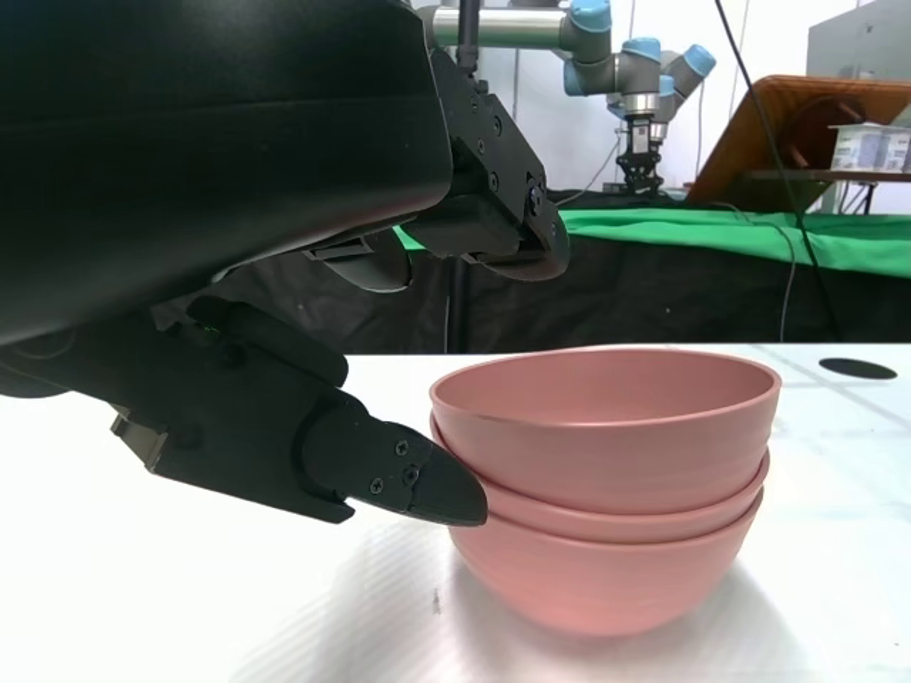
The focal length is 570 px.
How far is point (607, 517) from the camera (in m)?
0.151
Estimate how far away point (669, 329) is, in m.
0.803
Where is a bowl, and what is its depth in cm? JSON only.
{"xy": [646, 456], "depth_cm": 14.2}
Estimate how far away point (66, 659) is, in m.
0.182
